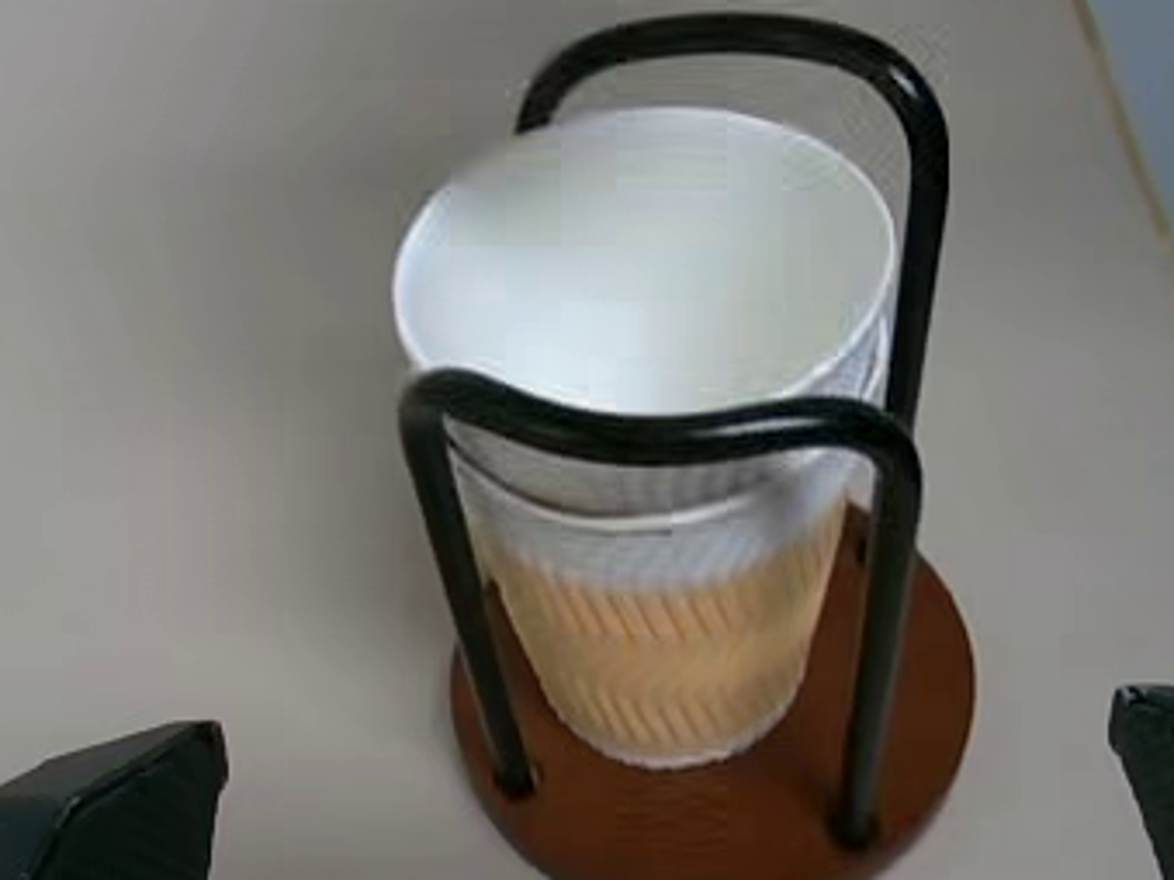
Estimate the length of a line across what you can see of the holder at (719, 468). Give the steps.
Actual size ≈ 6.8 cm
Opposite edges: (413, 483), (918, 459)
Apparent size = √((918 - 413)² + (483 - 459)²) = 506 px
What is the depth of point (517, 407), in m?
0.167
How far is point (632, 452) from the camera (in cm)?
16.2
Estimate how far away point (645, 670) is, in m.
0.226
